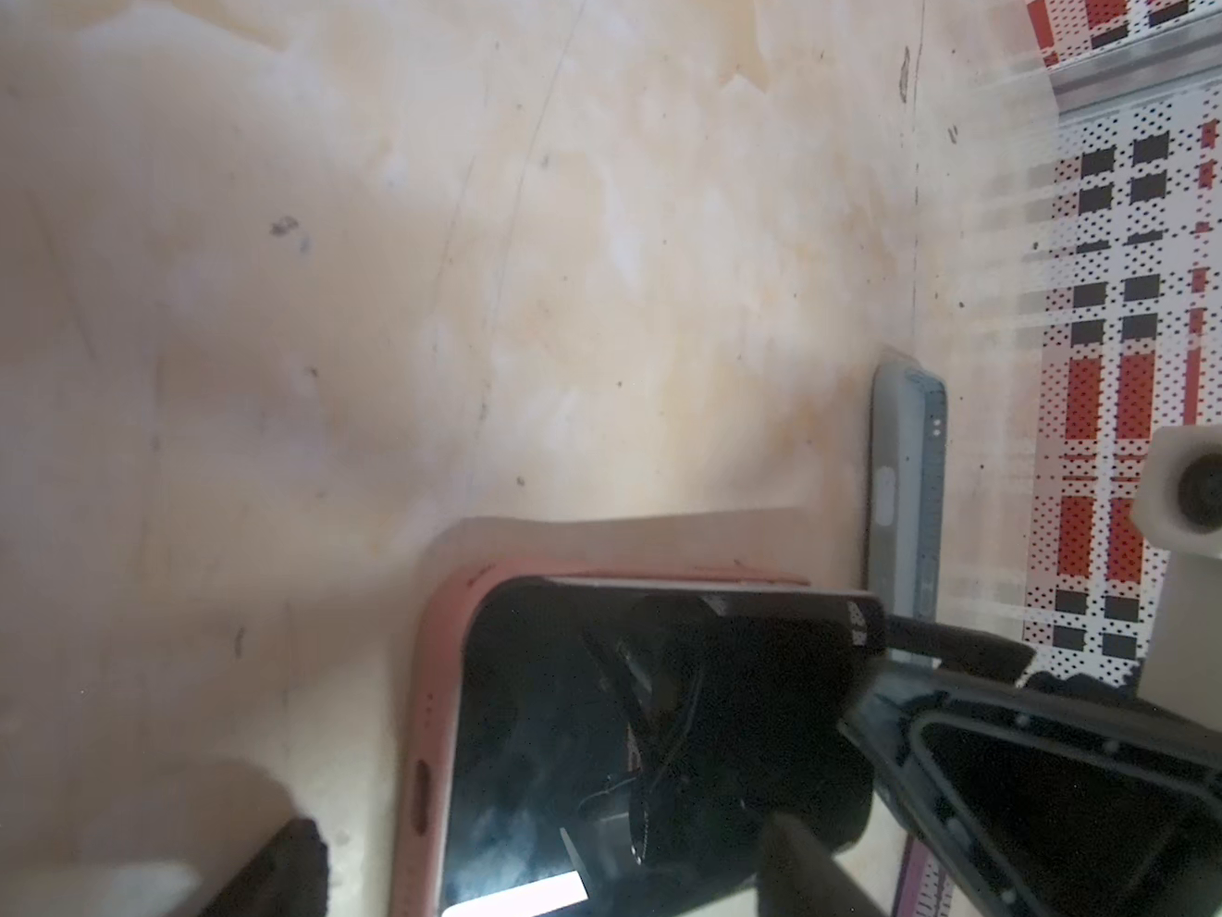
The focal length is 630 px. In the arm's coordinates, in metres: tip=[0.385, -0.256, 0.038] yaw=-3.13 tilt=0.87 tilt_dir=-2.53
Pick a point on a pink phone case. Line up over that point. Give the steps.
Pink phone case: pixel (425, 721)
Spot straight below the gripper: (468, 823)
Offset right in the picture: about -0.004 m
Offset up in the picture: about 0.016 m
Picture right, in the arm's axes = (cos(yaw), sin(yaw)) = (cos(-3.13), sin(-3.13)) = (-1.000, -0.012)
Picture up, in the arm's axes = (-sin(yaw), cos(yaw)) = (0.012, -1.000)
Move = offset right * picture right + offset up * picture up = -0.004 * (-1.000, -0.012) + 0.016 * (0.012, -1.000) = (0.004, -0.016) m
New position = tip + move = (0.385, -0.256) + (0.004, -0.016) = (0.389, -0.272) m
Length of the move = sqrt(0.004^2 + (-0.016)^2) = 0.016 m
Lined up before moving (within 0.02 m)? 0.016 < 0.02, so yes
